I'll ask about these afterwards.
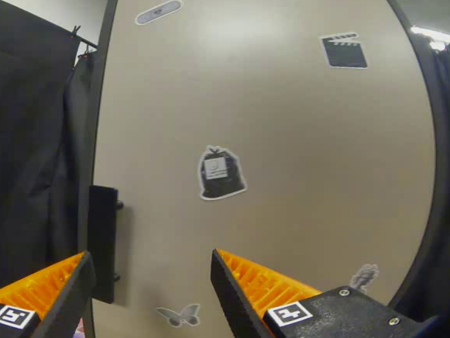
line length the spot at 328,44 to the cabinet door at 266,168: 6.0 in.
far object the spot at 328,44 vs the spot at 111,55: The spot at 111,55.
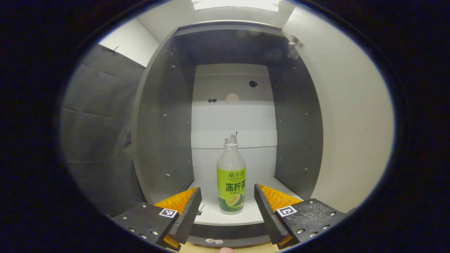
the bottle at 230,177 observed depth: 8.3 in.
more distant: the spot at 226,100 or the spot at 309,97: The spot at 226,100.
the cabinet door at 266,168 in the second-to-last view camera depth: 8.5 in.
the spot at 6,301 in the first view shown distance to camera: 2.4 in.
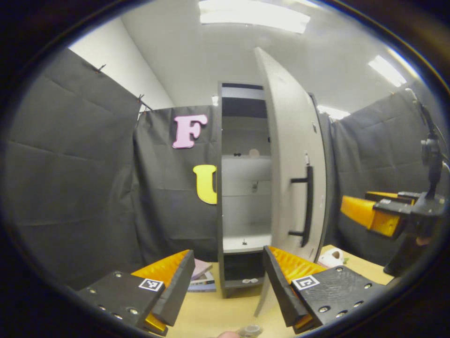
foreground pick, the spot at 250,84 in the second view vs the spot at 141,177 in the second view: The spot at 141,177 in the second view.
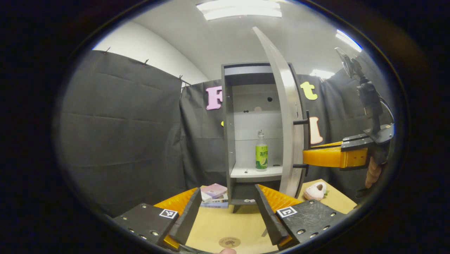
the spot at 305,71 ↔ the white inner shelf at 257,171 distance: 103.3 in.
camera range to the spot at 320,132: 30.2 in.
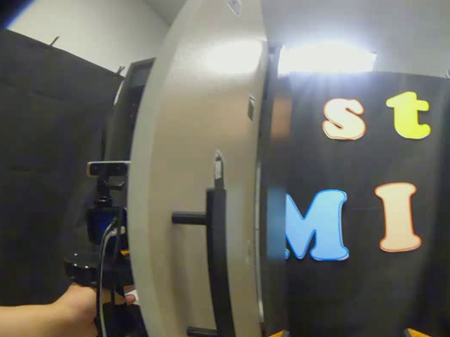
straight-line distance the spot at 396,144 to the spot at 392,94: 12.8 in.
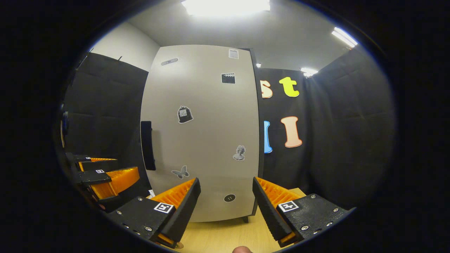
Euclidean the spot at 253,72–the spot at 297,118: 28.5 in.
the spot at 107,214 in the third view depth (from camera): 7.4 in.
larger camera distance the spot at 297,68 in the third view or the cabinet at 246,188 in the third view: The spot at 297,68 in the third view.
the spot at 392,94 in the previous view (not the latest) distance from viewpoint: 41.6 in.
